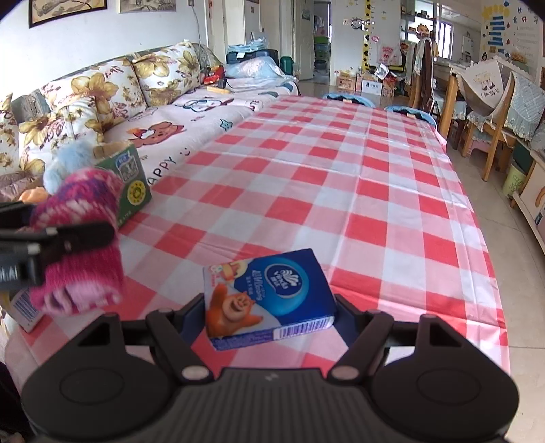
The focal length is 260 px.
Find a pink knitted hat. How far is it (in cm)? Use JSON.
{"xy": [84, 282], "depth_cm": 13.0}
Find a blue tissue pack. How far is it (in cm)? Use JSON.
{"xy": [273, 297], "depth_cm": 12.2}
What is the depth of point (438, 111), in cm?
156.5
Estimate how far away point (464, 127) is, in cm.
153.9
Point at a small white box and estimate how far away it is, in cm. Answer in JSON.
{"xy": [373, 88], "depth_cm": 314.2}
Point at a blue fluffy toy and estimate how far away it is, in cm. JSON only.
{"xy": [74, 156], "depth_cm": 27.2}
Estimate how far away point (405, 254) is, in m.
0.282
